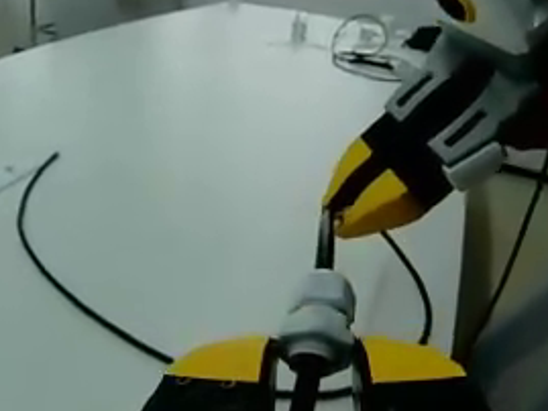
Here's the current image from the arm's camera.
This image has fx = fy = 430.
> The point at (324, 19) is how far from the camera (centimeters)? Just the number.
181
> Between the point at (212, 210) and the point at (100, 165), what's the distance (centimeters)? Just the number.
19
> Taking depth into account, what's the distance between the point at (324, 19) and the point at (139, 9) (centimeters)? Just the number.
132
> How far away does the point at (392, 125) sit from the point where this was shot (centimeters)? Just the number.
24
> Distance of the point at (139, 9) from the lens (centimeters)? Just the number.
243
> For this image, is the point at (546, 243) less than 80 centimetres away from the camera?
nope
